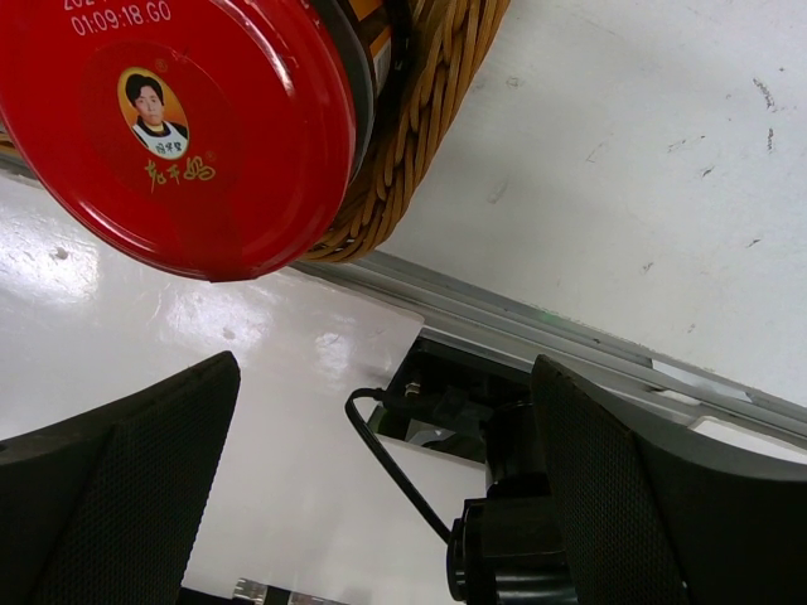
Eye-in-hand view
the red cap distance (gripper tips): 3.4 inches.
